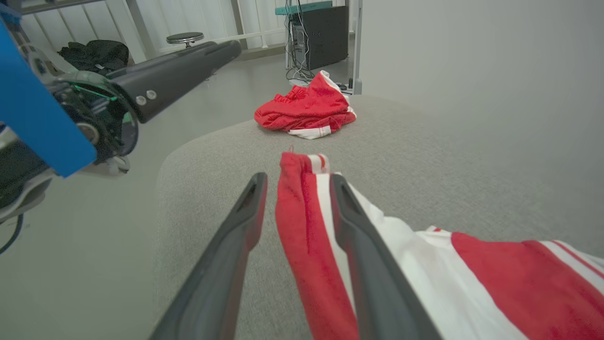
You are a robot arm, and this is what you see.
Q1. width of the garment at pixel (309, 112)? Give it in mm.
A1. Approximately 132 millimeters.

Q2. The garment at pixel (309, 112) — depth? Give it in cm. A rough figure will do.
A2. Looks like 38 centimeters.

